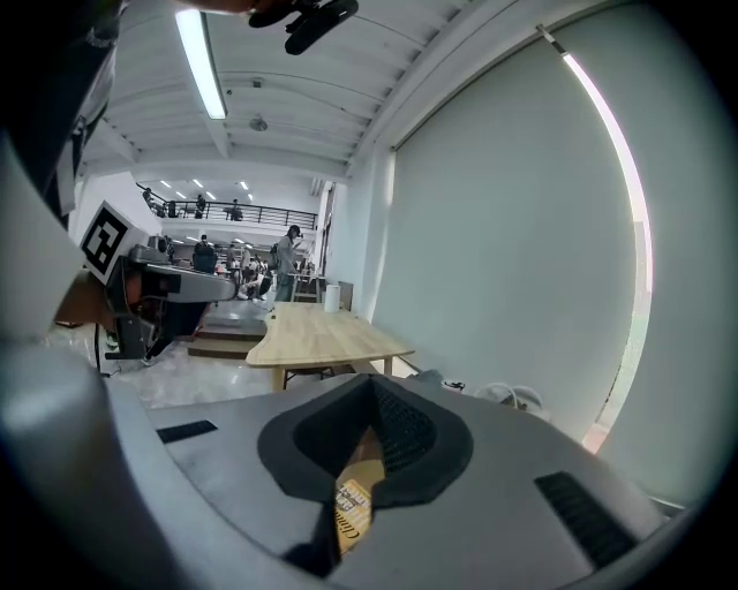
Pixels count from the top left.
Does the surface at x=446, y=135 fall at a range of less than 0.7 meters from the camera?
Options: No | Yes
No

Need depth of the surface at x=371, y=341 from the camera.
Options: 0.47 meters | 0.97 meters
0.97 meters

What is the direct line distance between the surface at x=339, y=166 and the surface at x=279, y=315?
Options: 4.31 meters | 2.50 meters | 12.78 meters | 7.42 meters
2.50 meters

If I'm looking through this camera, how far away is the surface at x=339, y=166?
Options: 4.76 meters | 2.47 meters | 0.66 meters | 1.28 meters
2.47 meters

